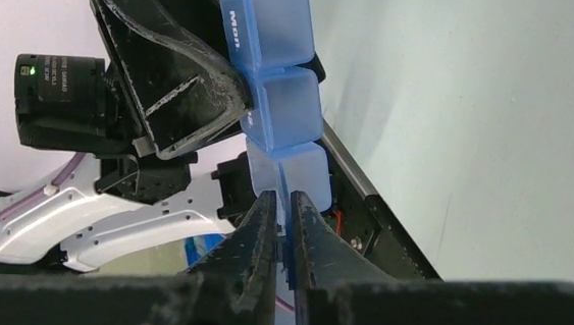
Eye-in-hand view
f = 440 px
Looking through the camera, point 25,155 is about 28.5 inches away.
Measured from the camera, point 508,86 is 12.9 inches away.
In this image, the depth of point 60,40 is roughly 24.9 inches.
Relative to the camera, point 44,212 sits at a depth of 15.8 inches.
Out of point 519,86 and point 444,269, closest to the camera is point 519,86.
